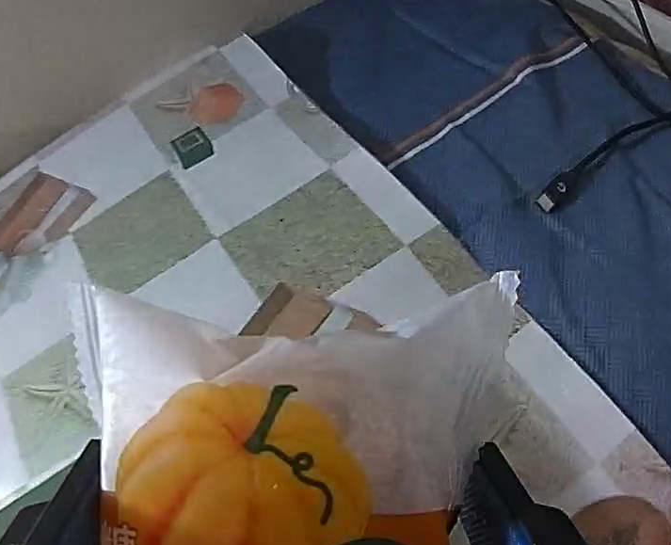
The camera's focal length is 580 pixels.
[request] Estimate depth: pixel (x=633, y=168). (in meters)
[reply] 0.27 meters
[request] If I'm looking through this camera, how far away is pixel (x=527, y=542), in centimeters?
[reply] 8 centimeters
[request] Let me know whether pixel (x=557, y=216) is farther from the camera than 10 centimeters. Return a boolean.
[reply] True
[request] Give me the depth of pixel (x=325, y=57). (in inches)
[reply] 14 inches
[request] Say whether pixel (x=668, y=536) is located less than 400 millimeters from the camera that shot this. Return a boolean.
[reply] True
